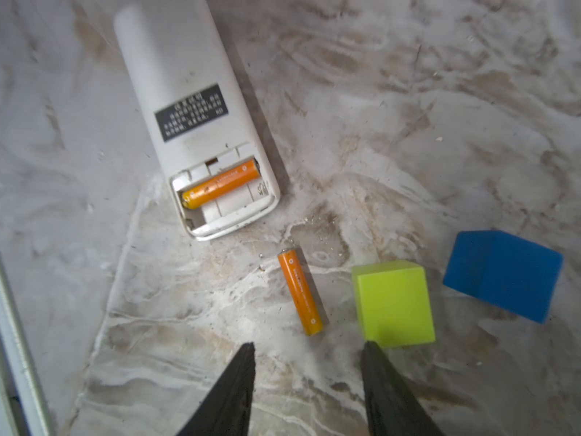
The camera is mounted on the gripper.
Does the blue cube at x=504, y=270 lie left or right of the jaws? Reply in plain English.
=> The blue cube at x=504, y=270 is positioned to the gripper's right.
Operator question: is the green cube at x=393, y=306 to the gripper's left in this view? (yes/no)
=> no
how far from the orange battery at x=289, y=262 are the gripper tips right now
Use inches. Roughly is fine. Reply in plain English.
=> From the fingertips, the distance to the orange battery at x=289, y=262 comes to 2 inches.
